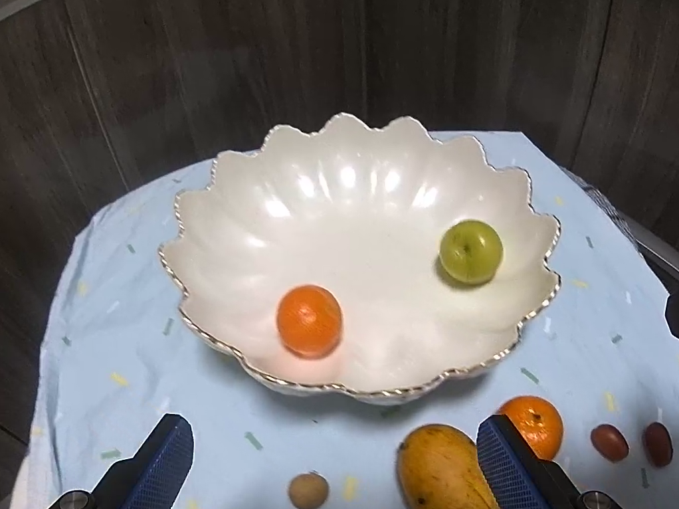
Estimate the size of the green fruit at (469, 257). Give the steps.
True span ~ 5.1 cm
Endpoints: (464, 288), (476, 219)
Span in pixels = sqrt((476 - 464)**2 + (288 - 219)**2) = 70 px
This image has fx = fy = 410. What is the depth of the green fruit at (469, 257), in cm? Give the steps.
Depth = focal length * true span / span in pixels = 410 * 5.1 / 70 = 29.9 cm
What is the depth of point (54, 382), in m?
0.265
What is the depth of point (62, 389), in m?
0.262
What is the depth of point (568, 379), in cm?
25.3
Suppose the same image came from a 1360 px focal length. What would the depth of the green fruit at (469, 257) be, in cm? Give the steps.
Depth = focal length * true span / span in pixels = 1360 * 5.1 / 70 = 99.1 cm
